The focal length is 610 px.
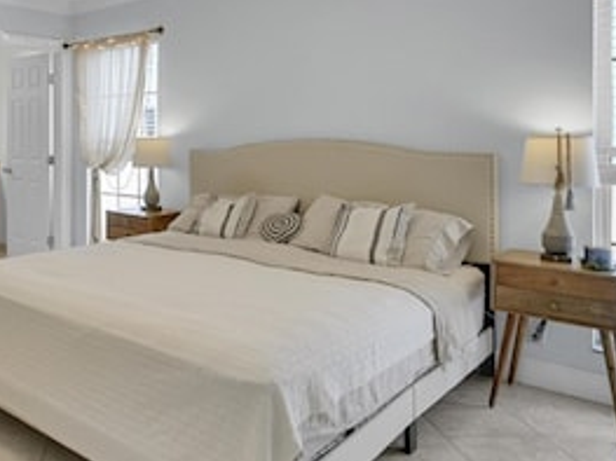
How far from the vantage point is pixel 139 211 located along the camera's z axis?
4744 mm

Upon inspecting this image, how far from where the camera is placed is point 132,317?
2.24 metres

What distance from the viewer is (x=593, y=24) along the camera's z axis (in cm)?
332

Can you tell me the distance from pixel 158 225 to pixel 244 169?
0.80 meters

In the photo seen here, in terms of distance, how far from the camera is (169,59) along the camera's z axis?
15.2 ft

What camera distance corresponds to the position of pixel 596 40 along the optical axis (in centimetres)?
333

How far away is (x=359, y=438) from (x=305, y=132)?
2231mm

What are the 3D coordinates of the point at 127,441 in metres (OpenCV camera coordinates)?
(-0.61, 0.69, 2.07)

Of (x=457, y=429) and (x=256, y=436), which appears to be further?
(x=457, y=429)

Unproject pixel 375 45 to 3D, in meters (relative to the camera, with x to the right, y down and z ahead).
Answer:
(0.38, -1.13, 3.82)

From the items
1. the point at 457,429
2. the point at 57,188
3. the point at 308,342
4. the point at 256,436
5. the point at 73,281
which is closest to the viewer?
the point at 256,436

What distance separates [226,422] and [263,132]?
2702 mm

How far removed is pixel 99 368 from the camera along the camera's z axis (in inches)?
84.5

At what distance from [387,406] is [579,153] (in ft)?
4.85

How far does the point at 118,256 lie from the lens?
3.23 meters

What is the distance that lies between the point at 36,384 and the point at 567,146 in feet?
8.38

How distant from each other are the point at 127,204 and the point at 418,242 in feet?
8.96

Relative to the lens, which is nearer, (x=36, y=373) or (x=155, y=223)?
(x=36, y=373)

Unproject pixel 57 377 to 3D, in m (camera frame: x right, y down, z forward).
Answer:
(-0.95, 0.56, 2.26)

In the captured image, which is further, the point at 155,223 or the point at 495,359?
the point at 155,223

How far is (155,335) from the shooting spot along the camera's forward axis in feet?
6.89

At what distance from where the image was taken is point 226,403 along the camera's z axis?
6.15 feet

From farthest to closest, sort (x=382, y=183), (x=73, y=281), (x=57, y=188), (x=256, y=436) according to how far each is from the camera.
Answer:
(x=57, y=188), (x=382, y=183), (x=73, y=281), (x=256, y=436)
